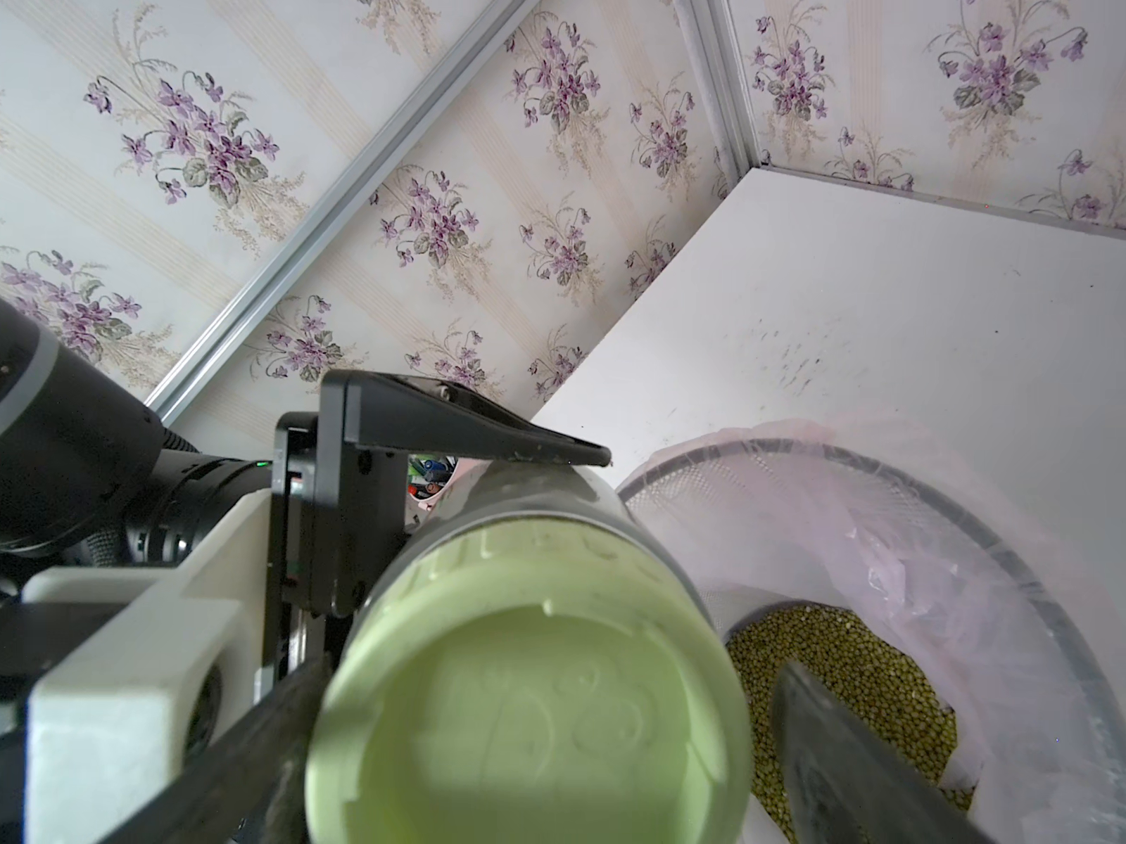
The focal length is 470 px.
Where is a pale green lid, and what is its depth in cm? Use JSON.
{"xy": [450, 725], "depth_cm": 8.5}
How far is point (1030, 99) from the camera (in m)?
0.453
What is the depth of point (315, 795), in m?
0.076
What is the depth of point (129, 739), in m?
0.072
